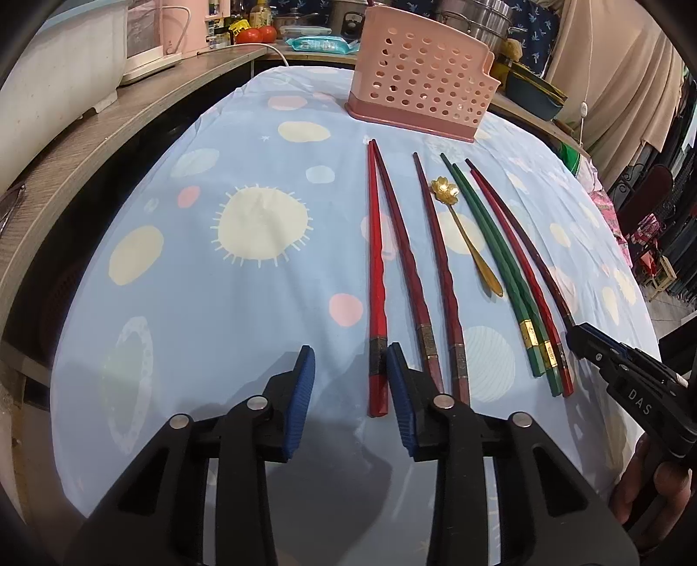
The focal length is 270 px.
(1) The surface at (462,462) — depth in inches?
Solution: roughly 2.0 in
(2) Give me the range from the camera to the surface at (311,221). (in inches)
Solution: roughly 6.7 in
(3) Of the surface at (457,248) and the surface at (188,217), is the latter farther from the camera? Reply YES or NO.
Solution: NO
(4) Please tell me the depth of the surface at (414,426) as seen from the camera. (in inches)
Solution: roughly 2.7 in
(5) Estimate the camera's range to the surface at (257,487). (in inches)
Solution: roughly 1.7 in
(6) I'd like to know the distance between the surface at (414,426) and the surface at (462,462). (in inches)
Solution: roughly 0.8 in
